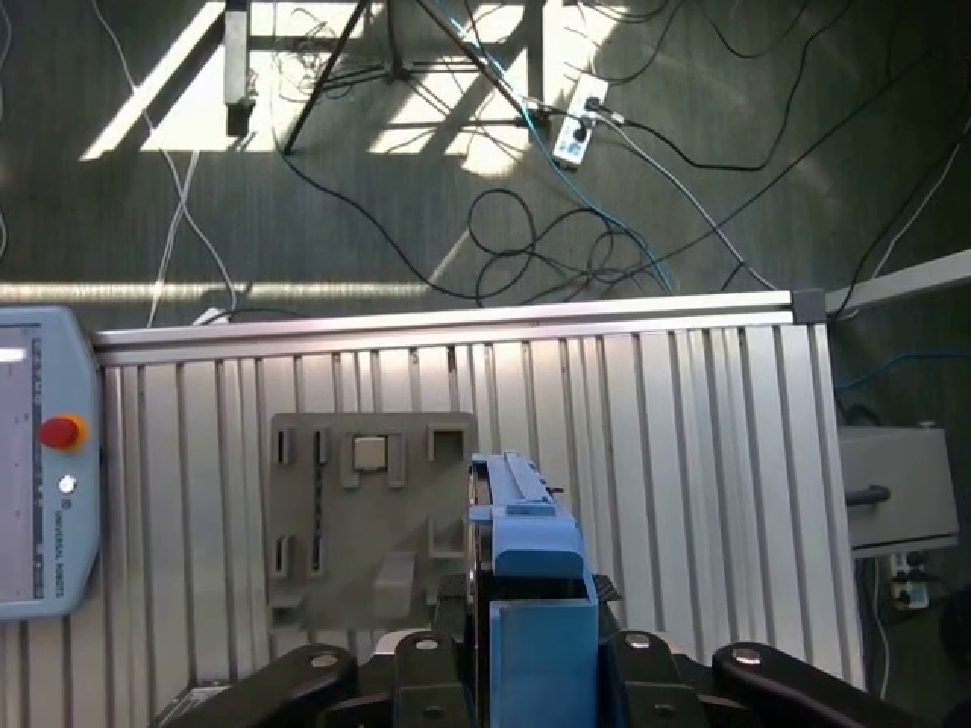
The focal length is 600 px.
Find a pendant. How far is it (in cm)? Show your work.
Pixel: (46, 463)
Edges: (50, 307), (50, 616)
Size in pixels = 616 - 307 = 309 px
Actual size ≈ 29.3 cm
Depth = focal length × actual size / size in pixels = 600 × 29.3 / 309 = 56.9 cm
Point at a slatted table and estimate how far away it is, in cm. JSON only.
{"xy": [683, 457], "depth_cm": 64.5}
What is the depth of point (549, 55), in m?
1.528
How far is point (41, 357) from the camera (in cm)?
57.4
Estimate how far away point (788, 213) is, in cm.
157.1
